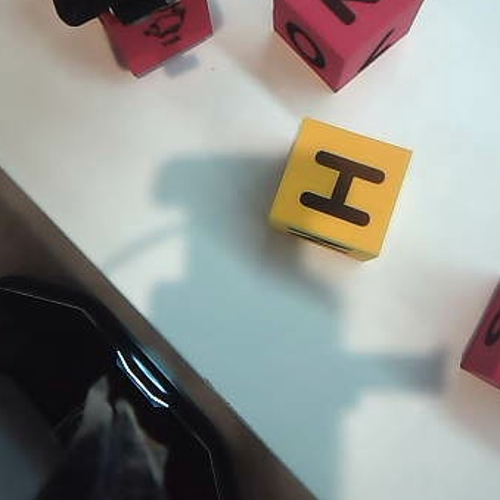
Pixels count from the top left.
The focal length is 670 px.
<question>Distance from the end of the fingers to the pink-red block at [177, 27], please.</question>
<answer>26.8 centimeters.</answer>
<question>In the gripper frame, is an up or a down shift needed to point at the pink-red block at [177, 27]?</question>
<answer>Down.</answer>
